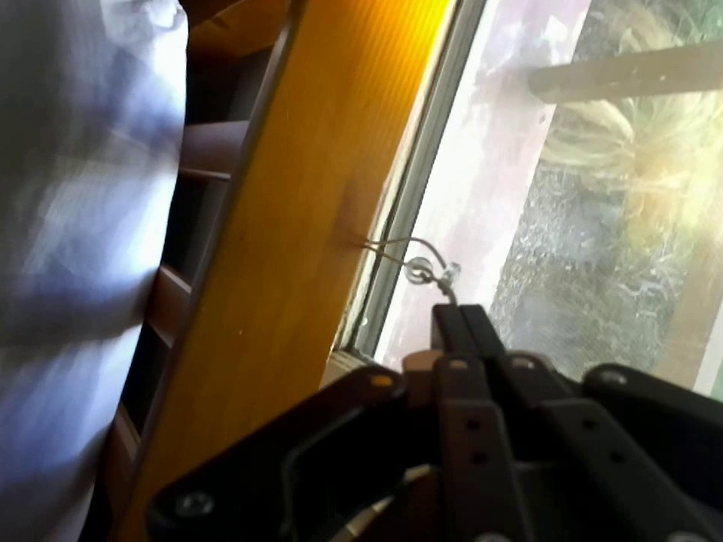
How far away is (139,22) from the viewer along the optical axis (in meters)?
0.288

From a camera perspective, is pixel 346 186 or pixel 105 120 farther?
pixel 105 120

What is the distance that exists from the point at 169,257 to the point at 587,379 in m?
0.295

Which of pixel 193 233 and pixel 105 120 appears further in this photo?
pixel 193 233

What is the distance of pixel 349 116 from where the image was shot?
0.223 meters

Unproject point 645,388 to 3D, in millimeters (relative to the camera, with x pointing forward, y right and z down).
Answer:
(116, 59, 25)

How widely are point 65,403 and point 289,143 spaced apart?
0.200m

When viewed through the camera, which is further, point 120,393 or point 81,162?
point 120,393

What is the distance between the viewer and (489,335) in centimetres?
14.7

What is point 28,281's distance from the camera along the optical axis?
271mm

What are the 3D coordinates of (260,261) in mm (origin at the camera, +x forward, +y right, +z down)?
(215, -39, -4)

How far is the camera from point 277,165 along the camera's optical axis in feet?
0.692

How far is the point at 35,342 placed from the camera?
11.00 inches

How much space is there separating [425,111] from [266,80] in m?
0.318

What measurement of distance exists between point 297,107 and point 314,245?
0.179 ft

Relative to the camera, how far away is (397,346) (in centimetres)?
50.2

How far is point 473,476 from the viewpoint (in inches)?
3.29
